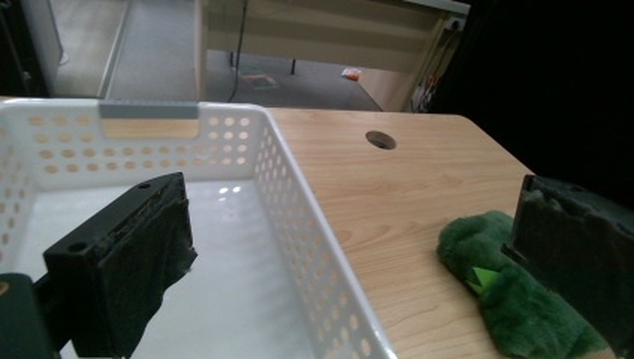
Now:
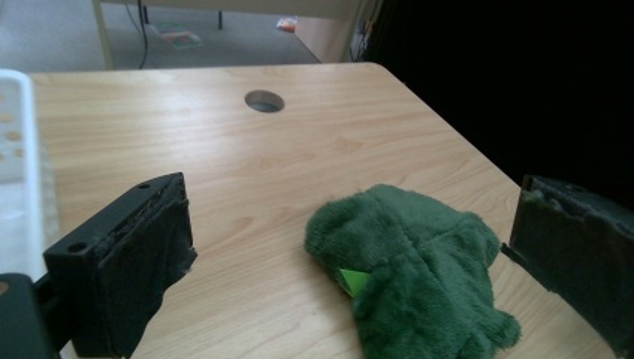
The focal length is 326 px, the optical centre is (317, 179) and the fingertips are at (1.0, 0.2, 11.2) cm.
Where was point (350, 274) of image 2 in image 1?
[482, 271]
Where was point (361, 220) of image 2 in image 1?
[487, 233]
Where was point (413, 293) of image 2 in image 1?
[537, 289]
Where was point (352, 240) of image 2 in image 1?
[482, 246]
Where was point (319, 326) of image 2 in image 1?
[452, 311]
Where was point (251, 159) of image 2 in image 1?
[380, 183]
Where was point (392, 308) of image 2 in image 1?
[520, 299]
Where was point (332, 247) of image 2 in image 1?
[465, 251]
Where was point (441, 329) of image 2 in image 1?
[563, 317]
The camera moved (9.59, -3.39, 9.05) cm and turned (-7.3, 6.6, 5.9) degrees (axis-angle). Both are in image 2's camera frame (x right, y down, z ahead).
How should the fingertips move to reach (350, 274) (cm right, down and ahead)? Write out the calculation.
Match in image 1: (482, 271)
Lens distortion: small
Corrected for the turn = (482, 271) rotated by (7.3, -6.6, -5.9) degrees = (440, 210)
Shift in x = 440 − 350 = 90 px
Pixels from centre = 440 − 317 = 123 px
Depth = (focal length × move right − pixels from centre × move ahead) ÷ shift = (326 × 9.59 − 123 × 9.05) ÷ 90 = (3126.34 − 1113.15) ÷ 90 = 2013.19 ÷ 90 = 22.4 cm
Right of the camera = (x − centre x) × depth ÷ focal length = (350 − 317) × 22.4 ÷ 326 = 2.3 cm
Down from the camera = (y − centre y) × depth ÷ focal length = (274 − 179) × 22.4 ÷ 326 = 6.5 cm
From the fingertips = (right, down, depth) − fingertips = (2.3, 6.5, 22.4) − (1.0, 0.2, 11.2) = (1.3, 6.3, 11.2) cm
Is that point where the fingertips would close? no
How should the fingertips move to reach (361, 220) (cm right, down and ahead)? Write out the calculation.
Match in image 1: (487, 233)
Lens distortion: small
Corrected for the turn = (487, 233) rotated by (7.3, -6.6, -5.9) degrees = (443, 175)
Shift in x = 443 − 361 = 82 px
Pixels from centre = 443 − 317 = 126 px
Depth = (focal length × move right − pixels from centre × move ahead) ÷ shift = (326 × 9.59 − 126 × 9.05) ÷ 82 = (3126.34 − 1140.3) ÷ 82 = 1986.04 ÷ 82 = 24.2 cm
Right of the camera = (x − centre x) × depth ÷ focal length = (361 − 317) × 24.2 ÷ 326 = 3.3 cm
Down from the camera = (y − centre y) × depth ÷ focal length = (220 − 179) × 24.2 ÷ 326 = 3.0 cm
From the fingertips = (right, down, depth) − fingertips = (3.3, 3.0, 24.2) − (1.0, 0.2, 11.2) = (2.3, 2.8, 13.0) cm
Is that point where the fingertips would close? no
